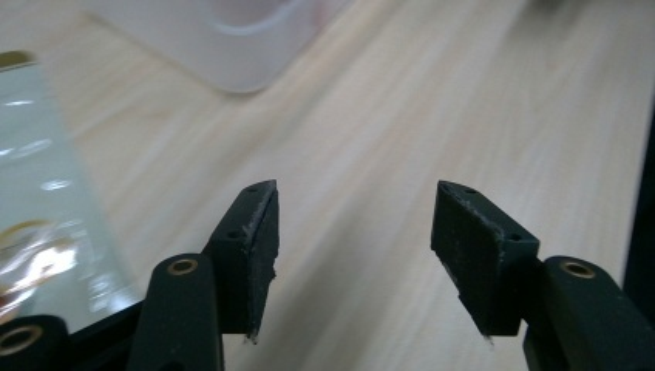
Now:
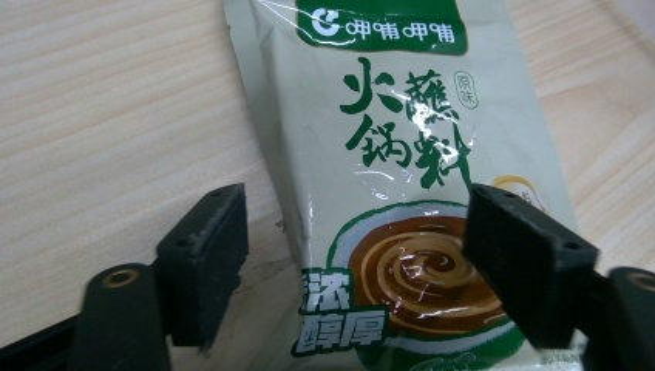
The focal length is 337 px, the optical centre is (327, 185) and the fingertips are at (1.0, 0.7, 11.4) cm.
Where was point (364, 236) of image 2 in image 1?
out of view
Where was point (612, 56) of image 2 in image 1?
[146, 78]
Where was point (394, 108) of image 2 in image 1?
out of view
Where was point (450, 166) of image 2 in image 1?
out of view
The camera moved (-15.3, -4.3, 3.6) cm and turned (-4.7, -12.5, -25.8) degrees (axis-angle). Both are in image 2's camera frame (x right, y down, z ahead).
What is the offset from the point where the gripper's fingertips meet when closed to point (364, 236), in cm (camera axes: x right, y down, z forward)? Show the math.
Match in image 1: out of view, so can't triangulate
Estimated depth ≈ 10.0 cm
Right of the camera = (x − centre x) × depth / focal length = (364 − 327) × 10.0 / 337 = 1.1 cm
Down from the camera = (y − centre y) × depth / focal length = (236 − 185) × 10.0 / 337 = 1.5 cm
Offset = (right, down, depth) − fingertips = (1.1, 1.5, 10.0) − (1.0, 0.7, 11.4) = (0.1, 0.8, -1.4) cm
Would the fingertips close on that exact spot? yes
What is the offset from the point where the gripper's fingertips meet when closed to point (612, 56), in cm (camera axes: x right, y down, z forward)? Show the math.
Match in image 1: (146, 78)
Lens distortion: small
With the camera's turn undone = (146, 78) rotated by (4.7, 12.5, 25.8) degrees = (291, 5)
Disparity in x = 291 − 612 = -321 px
Pixels from centre = 291 − 327 = -36 px
Depth = (focal length × move right − pixels from centre × move ahead) / disparity = (337 × (-15.3) − (-36) × 3.6) / (-321) = (-5156.1 − (-129.6)) / (-321) = -5026.5 / (-321) = 15.7 cm
Right of the camera ≈ 13.4 cm
Down from the camera ≈ -6.1 cm
Offset = (right, down, depth) − fingertips = (13.4, -6.1, 15.7) − (1.0, 0.7, 11.4) = (12.4, -6.8, 4.3) cm
Would the fingertips close on that exact spot? no
